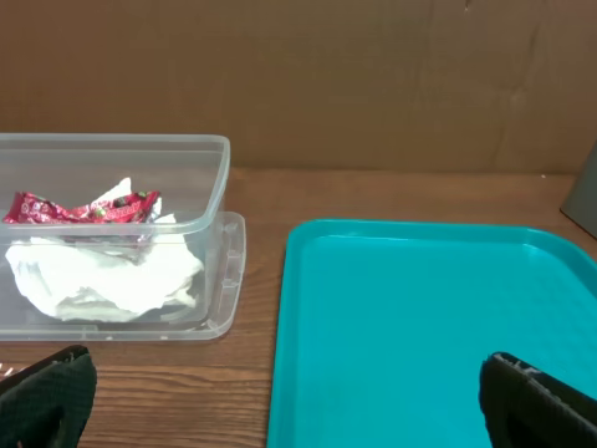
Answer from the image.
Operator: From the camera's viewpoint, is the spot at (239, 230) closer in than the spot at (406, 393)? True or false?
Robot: false
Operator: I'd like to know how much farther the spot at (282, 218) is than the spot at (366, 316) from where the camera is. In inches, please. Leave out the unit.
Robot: 5.5
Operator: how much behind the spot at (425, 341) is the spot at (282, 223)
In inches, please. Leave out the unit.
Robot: 5.9
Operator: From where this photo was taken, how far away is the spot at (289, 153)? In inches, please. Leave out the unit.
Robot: 23.7
